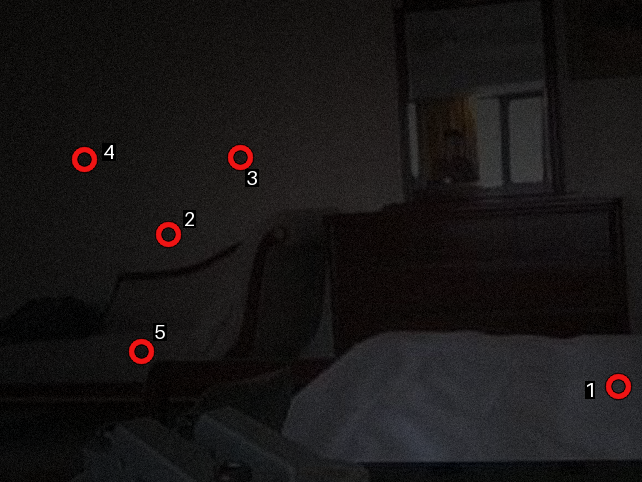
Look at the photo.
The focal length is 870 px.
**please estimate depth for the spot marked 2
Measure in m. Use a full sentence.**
From the lens, the spot marked 2 is about 4.20 metres away.

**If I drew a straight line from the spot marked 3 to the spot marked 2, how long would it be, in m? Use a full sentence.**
The estimated distance from the spot marked 2 to the spot marked 3 is 0.51 metres.

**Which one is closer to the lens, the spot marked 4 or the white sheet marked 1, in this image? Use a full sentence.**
Checking the spot marked 4 against the white sheet marked 1, the one with less depth is the white sheet marked 1.

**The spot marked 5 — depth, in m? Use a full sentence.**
The spot marked 5 appears at a camera distance of 3.57 metres.

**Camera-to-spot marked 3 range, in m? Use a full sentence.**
Measured from the camera, the spot marked 3 is 4.07 metres away.

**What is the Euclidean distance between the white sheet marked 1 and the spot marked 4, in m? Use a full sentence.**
A straight line from the white sheet marked 1 to the spot marked 4 would be 3.49 metres long.

